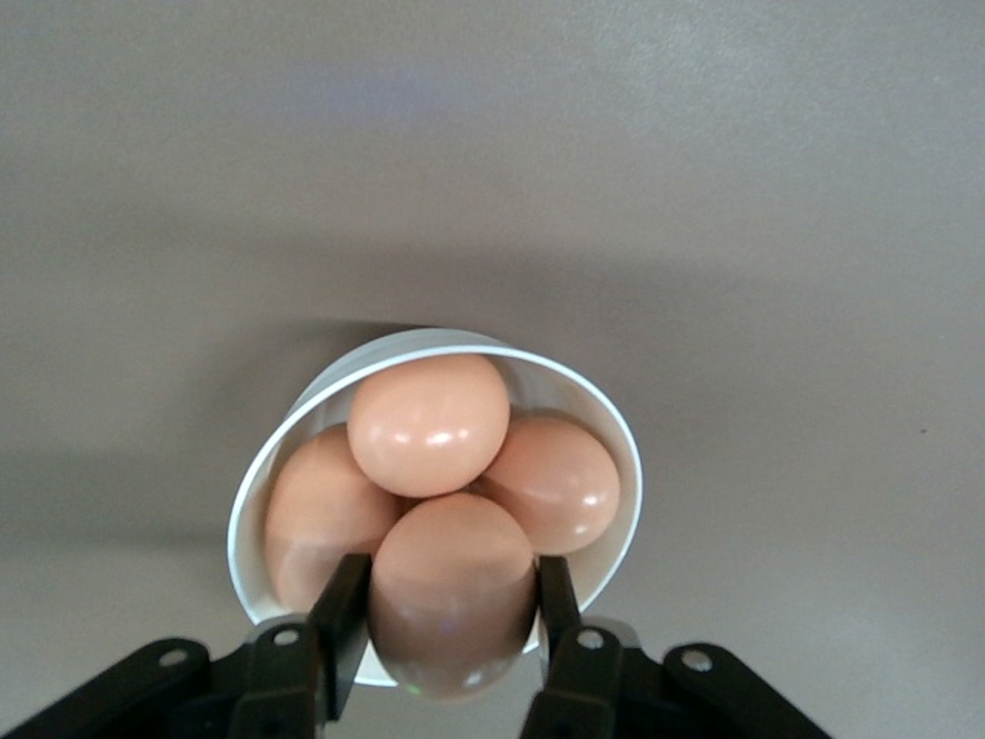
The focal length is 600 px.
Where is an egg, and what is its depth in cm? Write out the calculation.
Location: (453, 593)
Edge pixels: (452, 494), (452, 696)
Size in the image = 696 - 494 = 202 px
Actual size ≈ 4.6 cm
Depth = focal length * actual size / size in the image = 600 * 4.6 / 202 = 13.7 cm
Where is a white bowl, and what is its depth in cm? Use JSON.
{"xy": [617, 447], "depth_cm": 17.2}
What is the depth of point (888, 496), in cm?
28.9
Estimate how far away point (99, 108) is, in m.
0.146
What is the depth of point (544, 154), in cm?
17.9
